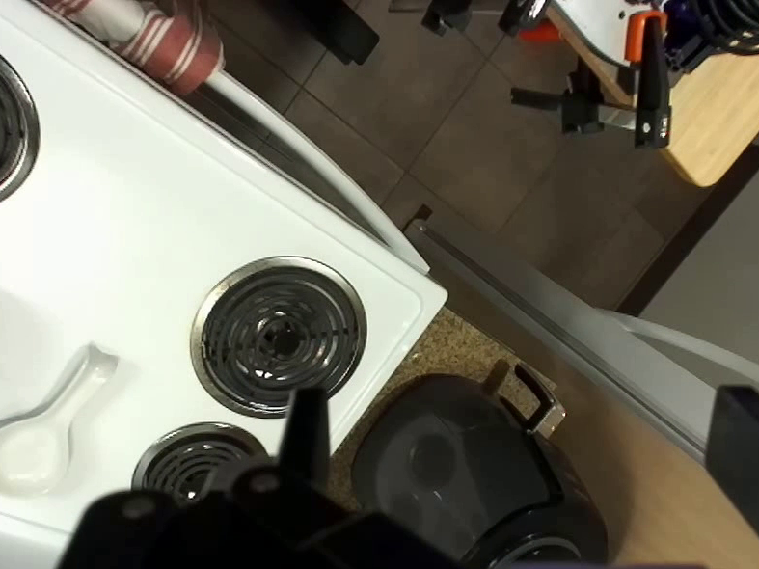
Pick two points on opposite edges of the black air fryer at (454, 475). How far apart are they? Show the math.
Actual span ~ 32.5 cm
Edge pixels: (354, 488), (568, 462)
Span in pixels = sqrt((568 - 354)**2 + (488 - 462)**2) = 216 px
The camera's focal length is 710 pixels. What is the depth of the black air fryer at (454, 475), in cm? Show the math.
Distance from the camera = focal length * actual span / span in pixels = 710 * 32.5 / 216 = 106.8 cm
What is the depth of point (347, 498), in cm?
113.0
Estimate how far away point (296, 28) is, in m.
1.759
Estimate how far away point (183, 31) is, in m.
0.829
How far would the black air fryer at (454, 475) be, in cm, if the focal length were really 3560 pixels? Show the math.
Distance from the camera = focal length * actual span / span in pixels = 3560 * 32.5 / 216 = 535.6 cm
